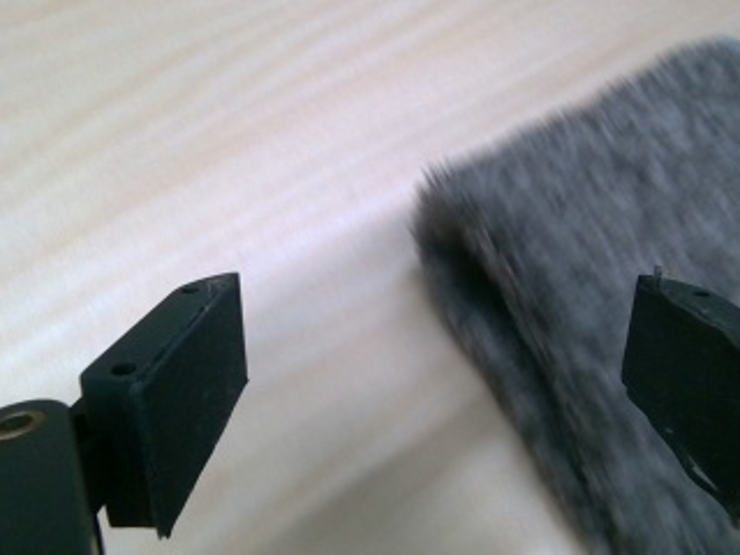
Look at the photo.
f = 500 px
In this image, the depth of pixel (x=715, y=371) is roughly 7.3 cm.
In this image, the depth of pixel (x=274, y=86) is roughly 18.0 cm.
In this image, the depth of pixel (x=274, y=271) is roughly 15.1 cm.
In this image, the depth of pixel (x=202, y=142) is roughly 16.8 cm.
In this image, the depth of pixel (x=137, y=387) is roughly 6.4 cm.
